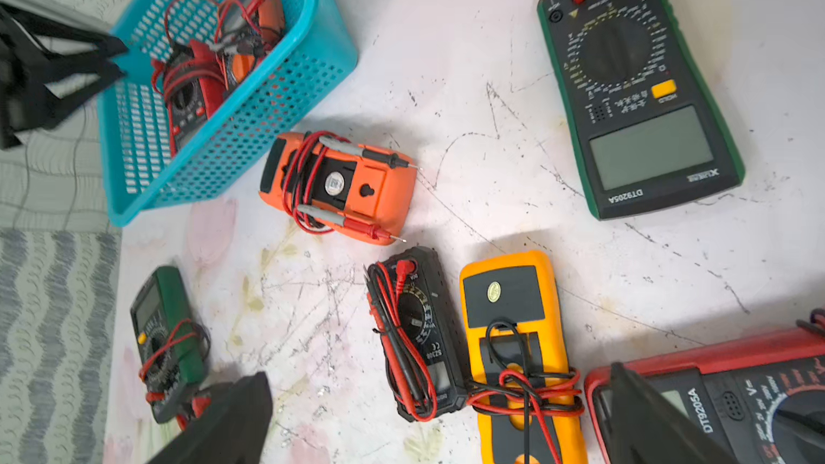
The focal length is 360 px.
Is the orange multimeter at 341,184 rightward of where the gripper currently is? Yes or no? no
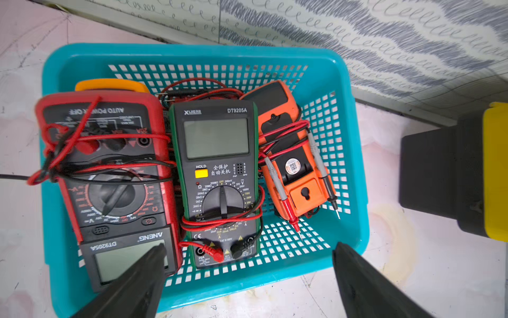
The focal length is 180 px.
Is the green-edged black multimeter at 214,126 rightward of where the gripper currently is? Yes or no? no
